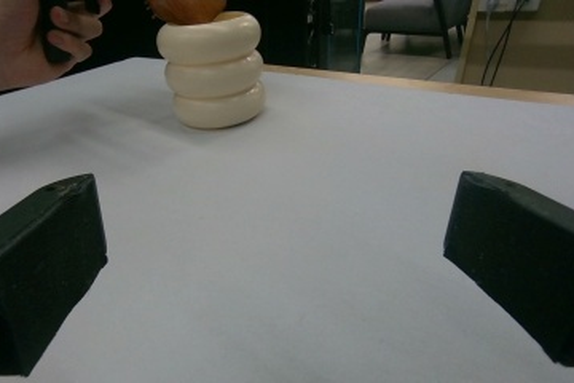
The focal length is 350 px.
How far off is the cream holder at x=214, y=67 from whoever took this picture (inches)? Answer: 12.8 inches
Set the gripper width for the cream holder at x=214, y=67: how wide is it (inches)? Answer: 3.8 inches
